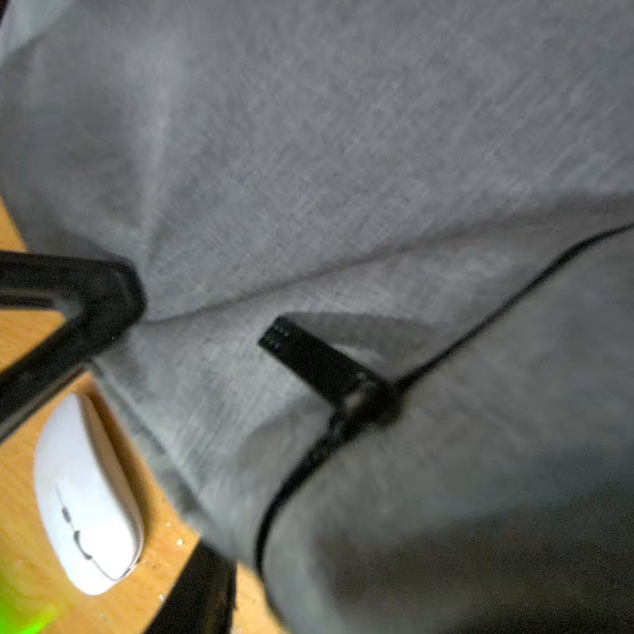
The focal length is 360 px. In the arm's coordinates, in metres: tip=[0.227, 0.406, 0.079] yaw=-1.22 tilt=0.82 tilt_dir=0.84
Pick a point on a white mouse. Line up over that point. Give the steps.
White mouse: at (89, 509)
Where the gripper would land: (282, 518)
Error right in the image ≈ -0.145 m
Error up in the image ≈ -0.026 m (measured in the arm's xy plane; from this camera angle, the point appears above the landing spot)
Image right, in the arm's axes = (cos(yaw), sin(yaw)) = (cos(-1.22), sin(-1.22)) = (0.344, -0.939)
Image up, in the arm's axes = (-sin(yaw), cos(yaw)) = (0.939, 0.344)
Move = error right × image right + error up × image up = -0.145 × (0.344, -0.939) + (-0.026) × (0.939, 0.344) = (-0.074, 0.127) m
Goal = tip + move = (0.227, 0.406) + (-0.074, 0.127) = (0.153, 0.533) m
Length of the move = √((-0.074)² + 0.127²) = 0.147 m
Already lined up (within 0.02 m)? 0.147 ≥ 0.02, so no
